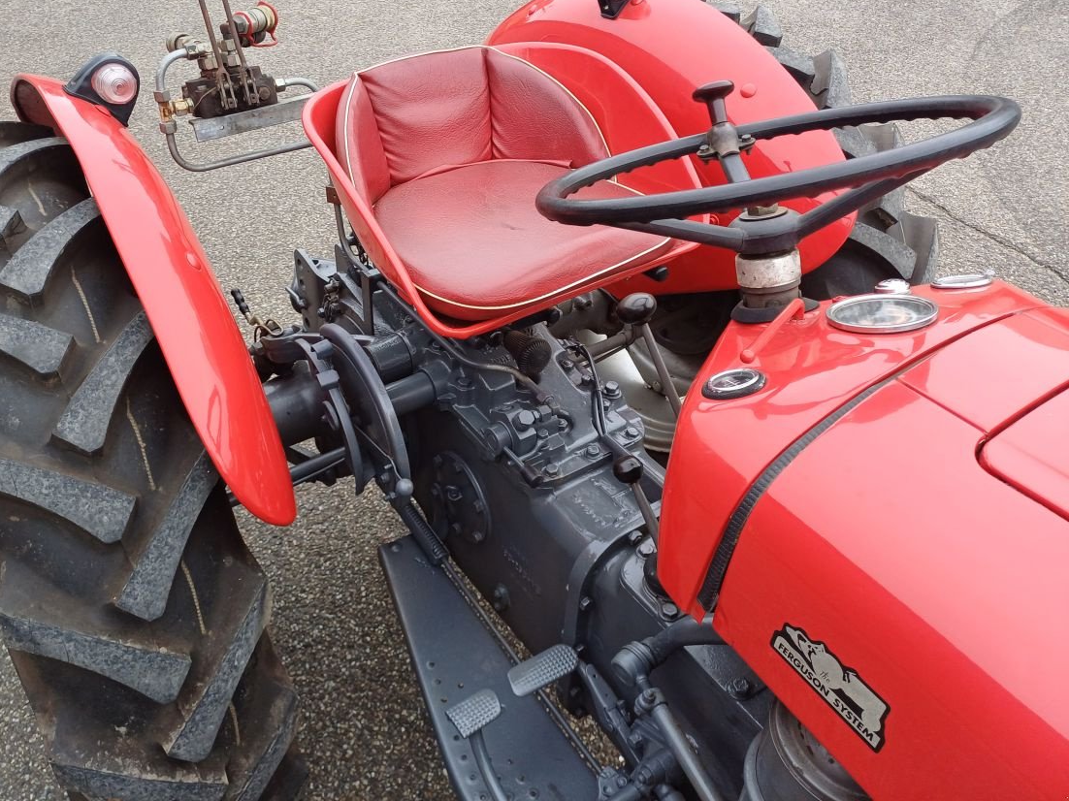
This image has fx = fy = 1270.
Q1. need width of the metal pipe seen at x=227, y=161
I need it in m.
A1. About 0.013 m

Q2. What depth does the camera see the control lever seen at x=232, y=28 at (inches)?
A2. About 76.6 in

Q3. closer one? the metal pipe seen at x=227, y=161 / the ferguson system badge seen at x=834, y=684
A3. The ferguson system badge

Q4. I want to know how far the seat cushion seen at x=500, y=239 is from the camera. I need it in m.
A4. About 1.716 m

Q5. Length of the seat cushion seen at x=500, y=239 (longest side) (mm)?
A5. About 382 mm

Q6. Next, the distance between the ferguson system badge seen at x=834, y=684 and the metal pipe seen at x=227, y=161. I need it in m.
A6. About 1.211 m

